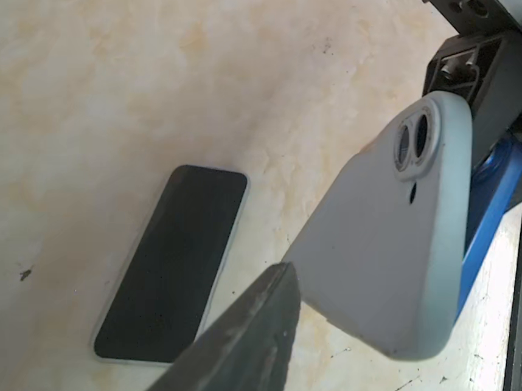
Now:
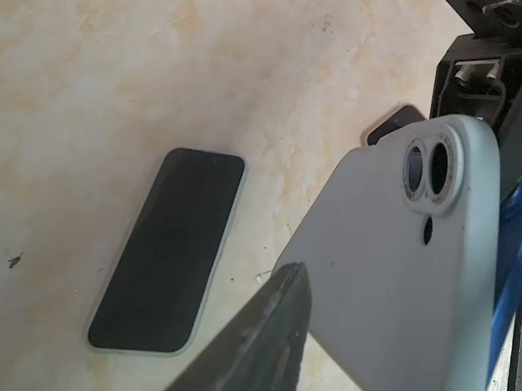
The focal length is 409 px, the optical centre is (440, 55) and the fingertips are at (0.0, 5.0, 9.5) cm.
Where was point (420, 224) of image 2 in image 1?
[407, 192]
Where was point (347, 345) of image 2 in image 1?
[340, 300]
